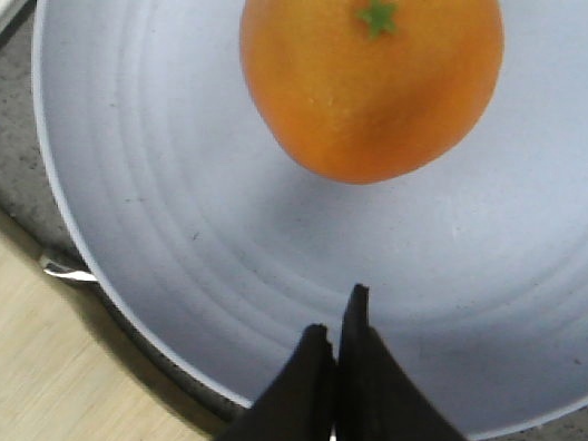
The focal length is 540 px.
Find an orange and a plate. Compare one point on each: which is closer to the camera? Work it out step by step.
Orange: at (365, 88), depth: about 13.3 cm
Plate: at (529, 264), depth: about 18.9 cm
Depths: 13.3 < 18.9
Answer: orange
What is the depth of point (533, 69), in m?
0.189
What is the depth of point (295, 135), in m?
0.144
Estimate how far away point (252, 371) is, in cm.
17.3
